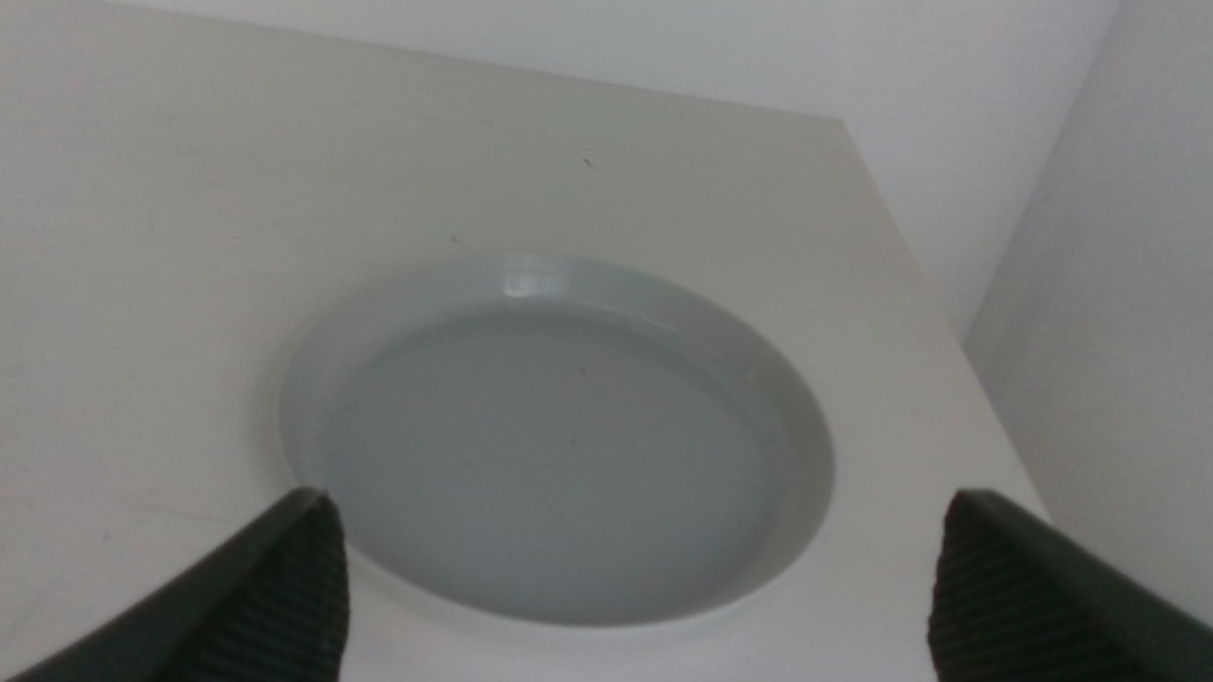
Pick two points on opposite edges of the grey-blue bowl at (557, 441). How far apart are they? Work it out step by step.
Actual span ≈ 18.5 cm
Edge pixels: (278, 415), (835, 466)
Apparent span = √((835 - 278)² + (466 - 415)²) = 559 px
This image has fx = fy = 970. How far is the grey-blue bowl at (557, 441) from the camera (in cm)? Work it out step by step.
Distance = focal length · actual span / apparent span = 970 · 18.5 / 559 = 32.1 cm
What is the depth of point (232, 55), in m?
0.559
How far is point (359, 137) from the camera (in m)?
0.505
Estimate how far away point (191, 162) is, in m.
0.458
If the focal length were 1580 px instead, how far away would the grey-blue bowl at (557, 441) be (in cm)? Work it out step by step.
Distance = focal length · actual span / apparent span = 1580 · 18.5 / 559 = 52.3 cm
